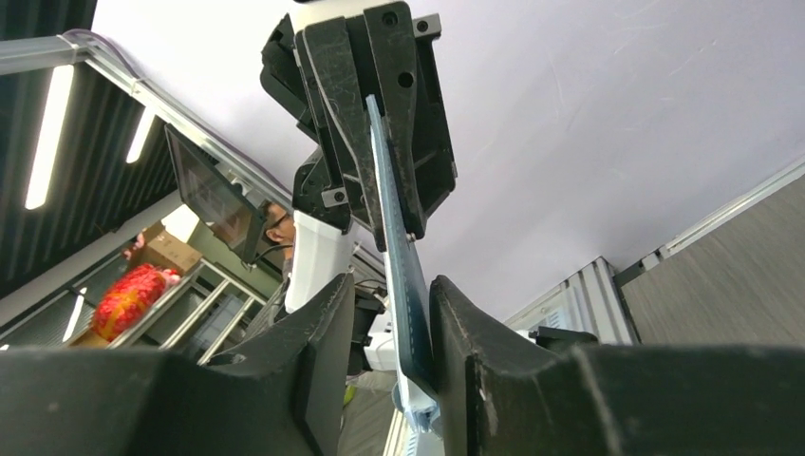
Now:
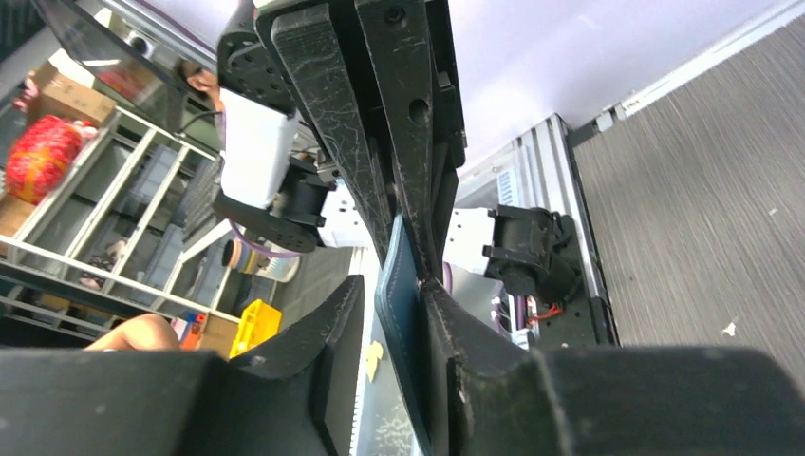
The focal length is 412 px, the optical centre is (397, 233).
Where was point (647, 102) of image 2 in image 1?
[690, 242]
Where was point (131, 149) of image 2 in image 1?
[204, 297]
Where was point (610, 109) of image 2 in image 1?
[655, 251]
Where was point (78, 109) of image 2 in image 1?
[170, 259]
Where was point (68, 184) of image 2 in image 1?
[142, 325]
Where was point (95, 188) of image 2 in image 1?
[164, 331]
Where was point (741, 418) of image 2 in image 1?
on the gripper
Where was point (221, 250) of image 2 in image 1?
hidden
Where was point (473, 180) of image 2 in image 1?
[521, 323]
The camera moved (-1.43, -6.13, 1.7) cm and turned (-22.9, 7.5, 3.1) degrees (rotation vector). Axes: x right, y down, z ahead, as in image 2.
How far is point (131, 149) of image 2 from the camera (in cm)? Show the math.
In image 1: (204, 297)
Lens distortion: small
Without the rotation = (204, 297) rotated by (22.9, -7.5, -3.1) degrees = (129, 141)
Shift in y = 141 - 149 = -8 px, too small to triangulate
Depth by eye ≈ 380.9 cm
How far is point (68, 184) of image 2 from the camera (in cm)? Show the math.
In image 1: (142, 325)
Lens distortion: small
Without the rotation = (142, 325) rotated by (22.9, -7.5, -3.1) degrees = (67, 175)
Shift in y = 175 - 184 = -9 px, too small to triangulate
Depth by eye ≈ 326.4 cm
